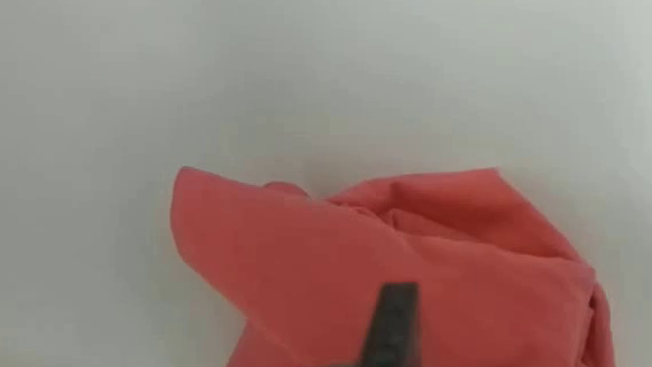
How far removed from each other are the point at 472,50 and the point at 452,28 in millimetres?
12

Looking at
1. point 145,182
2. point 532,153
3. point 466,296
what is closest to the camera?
point 466,296

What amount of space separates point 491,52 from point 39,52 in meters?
0.195

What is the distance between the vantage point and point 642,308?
39.0cm

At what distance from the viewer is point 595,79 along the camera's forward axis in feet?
1.144

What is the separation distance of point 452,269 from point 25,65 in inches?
8.29

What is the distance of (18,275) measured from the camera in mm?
447

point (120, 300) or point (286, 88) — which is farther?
point (120, 300)

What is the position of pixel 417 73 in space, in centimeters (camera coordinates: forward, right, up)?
(36.3, 4.0, 4.8)

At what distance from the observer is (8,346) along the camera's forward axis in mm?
467

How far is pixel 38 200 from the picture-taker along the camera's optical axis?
16.80 inches

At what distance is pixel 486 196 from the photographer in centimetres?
36.6

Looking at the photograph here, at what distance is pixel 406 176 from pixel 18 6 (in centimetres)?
17.8

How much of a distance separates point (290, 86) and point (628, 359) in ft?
0.696

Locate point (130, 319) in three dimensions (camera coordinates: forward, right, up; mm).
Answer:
(446, -96, -68)

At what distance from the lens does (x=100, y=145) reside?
1.338 ft

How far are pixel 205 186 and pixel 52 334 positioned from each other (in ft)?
0.530

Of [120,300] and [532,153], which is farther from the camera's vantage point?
[120,300]

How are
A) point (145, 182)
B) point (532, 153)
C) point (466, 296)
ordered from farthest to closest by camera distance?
point (145, 182)
point (532, 153)
point (466, 296)

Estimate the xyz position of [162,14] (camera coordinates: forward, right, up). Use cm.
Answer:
(37.6, -6.7, 7.1)

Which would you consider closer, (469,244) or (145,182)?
(469,244)

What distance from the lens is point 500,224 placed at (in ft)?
1.207

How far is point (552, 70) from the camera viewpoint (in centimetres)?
35.1
